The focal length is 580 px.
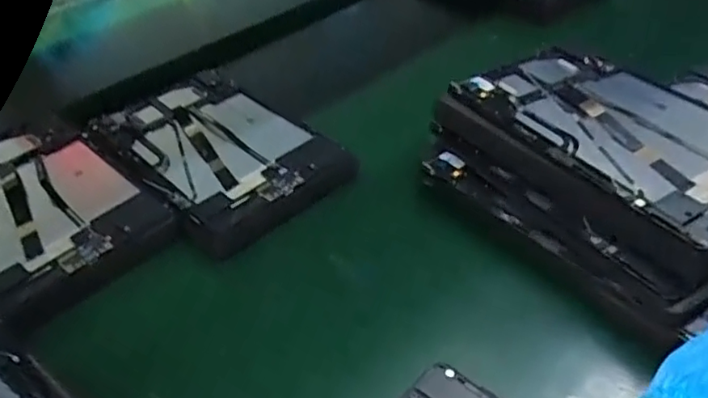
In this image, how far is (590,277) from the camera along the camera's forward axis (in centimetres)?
39.7

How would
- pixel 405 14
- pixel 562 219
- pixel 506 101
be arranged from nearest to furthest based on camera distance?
pixel 562 219 < pixel 506 101 < pixel 405 14

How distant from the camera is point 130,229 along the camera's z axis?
46.4 centimetres

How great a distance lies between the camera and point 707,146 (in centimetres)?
41.6

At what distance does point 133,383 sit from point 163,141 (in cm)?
25.7

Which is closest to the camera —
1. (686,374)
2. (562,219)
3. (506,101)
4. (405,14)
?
(686,374)

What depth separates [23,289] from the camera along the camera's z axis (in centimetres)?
42.5

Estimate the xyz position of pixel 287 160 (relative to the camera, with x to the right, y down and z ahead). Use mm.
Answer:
(-59, -34, 511)

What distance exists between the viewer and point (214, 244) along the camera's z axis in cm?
45.7

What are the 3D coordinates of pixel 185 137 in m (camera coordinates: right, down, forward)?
(-0.164, -0.060, 0.562)

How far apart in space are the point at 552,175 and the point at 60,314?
1.192ft

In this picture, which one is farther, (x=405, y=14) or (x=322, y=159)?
(x=405, y=14)

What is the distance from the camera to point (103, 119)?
58.7cm

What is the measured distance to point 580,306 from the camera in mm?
411

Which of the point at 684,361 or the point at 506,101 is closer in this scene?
the point at 684,361

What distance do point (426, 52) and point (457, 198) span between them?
0.558 metres

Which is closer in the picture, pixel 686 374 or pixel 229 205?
pixel 686 374

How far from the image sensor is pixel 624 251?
38.0 cm

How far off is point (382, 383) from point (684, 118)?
0.304 meters

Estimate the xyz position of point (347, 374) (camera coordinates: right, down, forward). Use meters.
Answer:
(-0.005, 0.125, 0.414)

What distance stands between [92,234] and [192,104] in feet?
0.605

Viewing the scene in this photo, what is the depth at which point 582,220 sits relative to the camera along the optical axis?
1.307ft

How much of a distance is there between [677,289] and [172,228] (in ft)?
1.192
